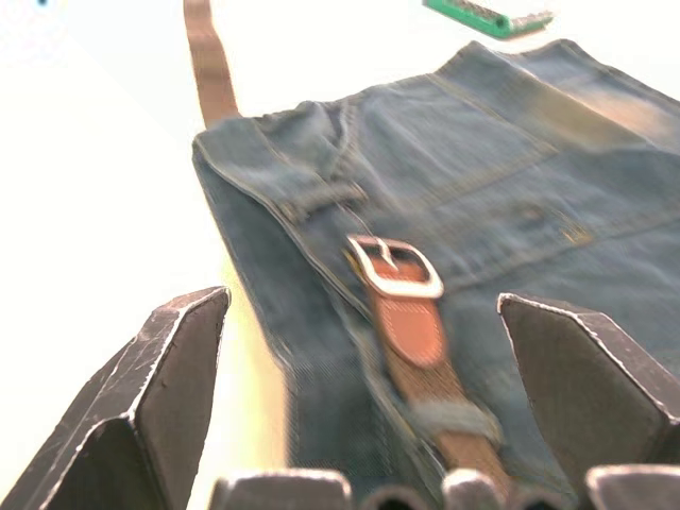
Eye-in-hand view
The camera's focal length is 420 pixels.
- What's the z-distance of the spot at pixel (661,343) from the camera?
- About 8.3 inches.
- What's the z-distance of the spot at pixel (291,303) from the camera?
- About 7.7 inches.
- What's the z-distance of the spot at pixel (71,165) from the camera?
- About 11.2 inches.
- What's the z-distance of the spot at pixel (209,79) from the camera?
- About 15.0 inches.
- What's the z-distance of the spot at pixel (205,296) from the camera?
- About 3.6 inches.
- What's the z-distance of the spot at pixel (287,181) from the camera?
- About 9.9 inches.
